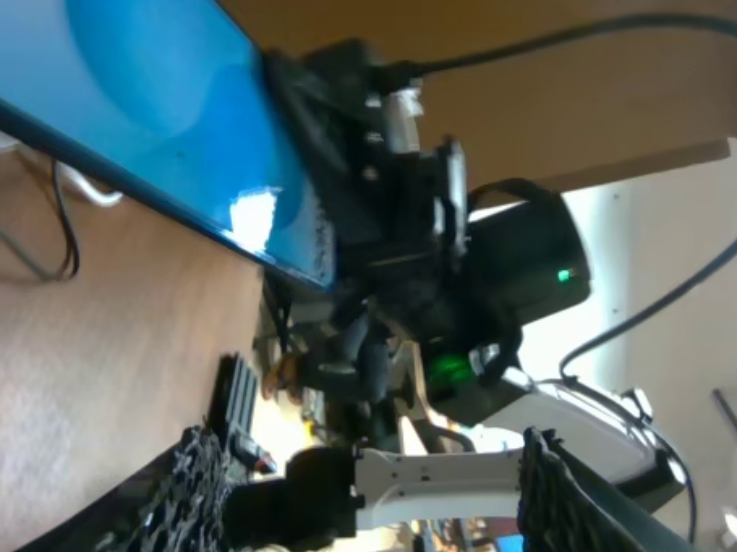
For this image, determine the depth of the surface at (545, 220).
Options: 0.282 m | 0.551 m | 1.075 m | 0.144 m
0.282 m
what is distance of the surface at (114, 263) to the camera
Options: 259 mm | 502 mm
502 mm
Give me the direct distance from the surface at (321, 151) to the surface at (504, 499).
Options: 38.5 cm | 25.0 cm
38.5 cm
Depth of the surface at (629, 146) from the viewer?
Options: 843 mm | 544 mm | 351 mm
843 mm
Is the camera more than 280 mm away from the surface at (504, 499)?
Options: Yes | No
Yes
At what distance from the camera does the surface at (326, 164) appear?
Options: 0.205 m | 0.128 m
0.205 m
